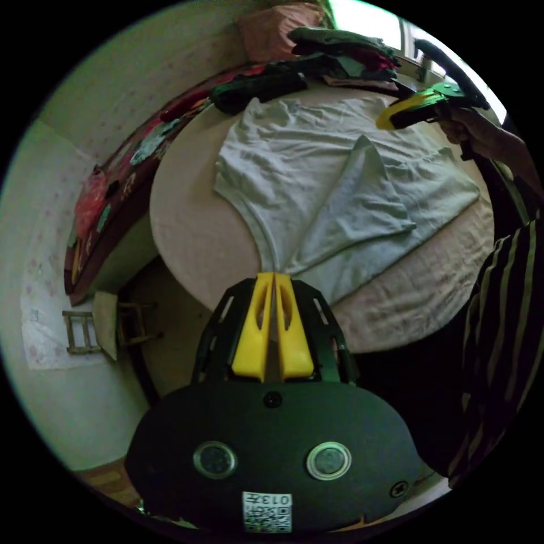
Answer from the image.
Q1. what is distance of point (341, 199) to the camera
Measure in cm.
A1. 20.3cm

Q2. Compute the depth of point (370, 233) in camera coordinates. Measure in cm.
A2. 18.4cm

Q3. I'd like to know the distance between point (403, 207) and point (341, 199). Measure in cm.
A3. 10.1cm

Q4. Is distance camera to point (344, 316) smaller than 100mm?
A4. no

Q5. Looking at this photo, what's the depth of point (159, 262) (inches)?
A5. 46.9in

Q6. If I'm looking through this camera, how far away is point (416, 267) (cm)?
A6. 17.2cm

